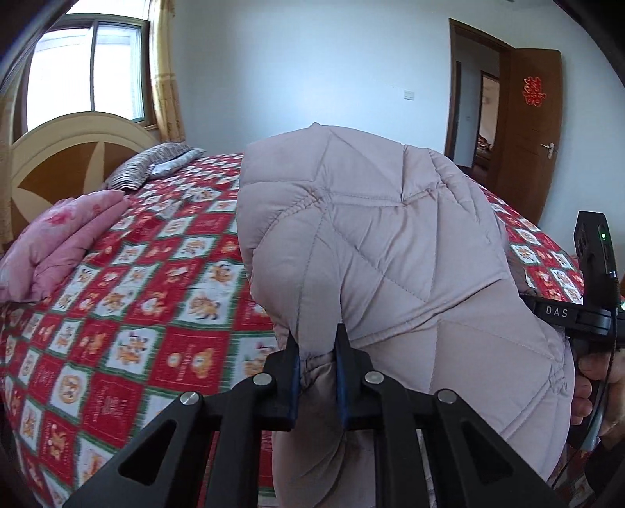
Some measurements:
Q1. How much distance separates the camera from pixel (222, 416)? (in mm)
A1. 64 mm

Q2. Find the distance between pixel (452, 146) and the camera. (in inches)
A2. 127 in

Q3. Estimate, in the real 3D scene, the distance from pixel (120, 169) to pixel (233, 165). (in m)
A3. 0.64 m

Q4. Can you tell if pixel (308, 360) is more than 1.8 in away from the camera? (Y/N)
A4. Y

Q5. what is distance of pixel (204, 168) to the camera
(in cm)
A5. 105 cm

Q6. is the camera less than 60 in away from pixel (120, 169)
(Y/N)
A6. Y

